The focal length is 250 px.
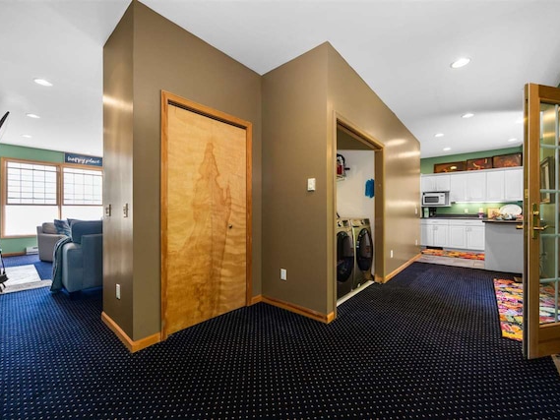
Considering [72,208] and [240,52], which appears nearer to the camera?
[240,52]

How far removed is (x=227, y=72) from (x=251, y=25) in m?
0.50

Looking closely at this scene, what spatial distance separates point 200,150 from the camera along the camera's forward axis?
89.8 inches

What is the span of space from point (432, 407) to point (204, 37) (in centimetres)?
311

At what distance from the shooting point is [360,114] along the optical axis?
3043mm

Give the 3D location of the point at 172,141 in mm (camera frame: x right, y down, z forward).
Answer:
(-889, -568, 2067)

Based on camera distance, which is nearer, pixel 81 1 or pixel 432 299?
pixel 81 1

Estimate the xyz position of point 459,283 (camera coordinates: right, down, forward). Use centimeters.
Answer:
(248, 103, 363)

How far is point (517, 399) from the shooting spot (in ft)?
4.69

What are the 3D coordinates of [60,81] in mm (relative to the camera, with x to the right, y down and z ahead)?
(-2707, -1587, 3036)

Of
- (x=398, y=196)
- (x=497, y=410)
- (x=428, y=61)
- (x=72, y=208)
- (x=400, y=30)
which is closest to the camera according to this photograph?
(x=497, y=410)

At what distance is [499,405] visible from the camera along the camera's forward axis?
4.51 ft

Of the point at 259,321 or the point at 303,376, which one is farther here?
the point at 259,321

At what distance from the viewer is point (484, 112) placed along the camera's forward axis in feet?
14.0

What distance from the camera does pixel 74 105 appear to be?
3756mm

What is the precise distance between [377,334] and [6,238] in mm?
7866

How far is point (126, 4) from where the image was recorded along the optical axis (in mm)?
1880

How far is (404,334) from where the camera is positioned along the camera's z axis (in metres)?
2.13

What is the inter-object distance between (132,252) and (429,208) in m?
8.05

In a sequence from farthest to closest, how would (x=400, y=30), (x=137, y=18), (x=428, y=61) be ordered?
1. (x=428, y=61)
2. (x=400, y=30)
3. (x=137, y=18)

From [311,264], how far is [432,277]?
258cm

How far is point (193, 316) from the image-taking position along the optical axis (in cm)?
224

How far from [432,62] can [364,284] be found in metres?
2.77
